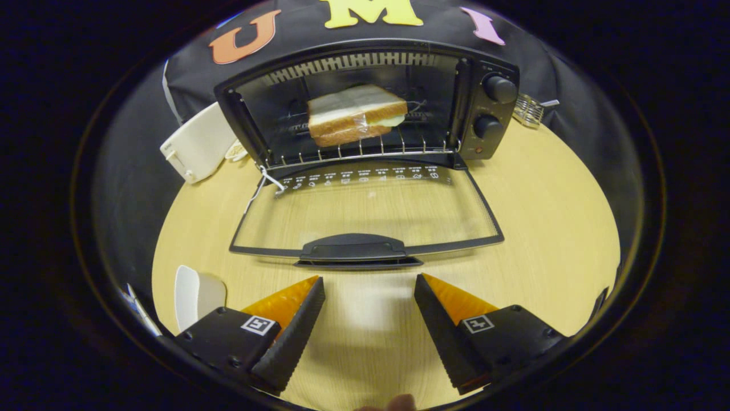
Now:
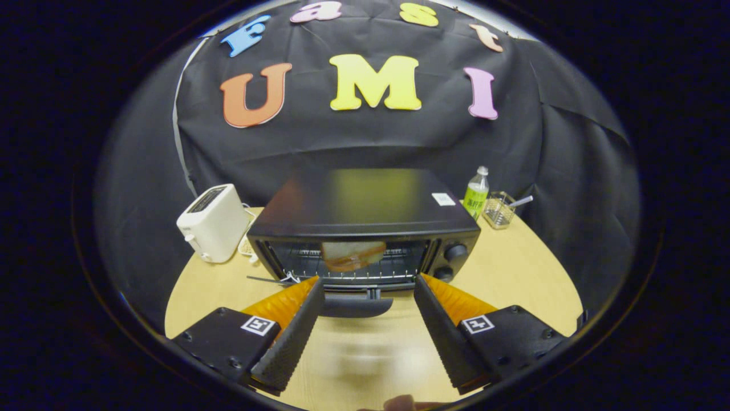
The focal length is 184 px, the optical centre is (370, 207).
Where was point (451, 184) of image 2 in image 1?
hidden
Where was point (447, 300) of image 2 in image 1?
on the gripper
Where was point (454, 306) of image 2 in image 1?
on the gripper
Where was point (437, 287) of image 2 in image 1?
on the gripper
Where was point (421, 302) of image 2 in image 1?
on the gripper
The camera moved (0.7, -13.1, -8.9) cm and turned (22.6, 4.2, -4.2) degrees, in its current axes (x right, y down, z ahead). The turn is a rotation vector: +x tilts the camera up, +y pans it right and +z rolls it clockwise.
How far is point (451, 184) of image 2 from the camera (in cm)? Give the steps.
Same point in image 1: hidden, so can't triangulate
Estimated depth ~ 77.3 cm
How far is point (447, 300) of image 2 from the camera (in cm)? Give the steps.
Same point in image 1: it moves with the camera, so can't triangulate
Estimated depth ~ 10.0 cm
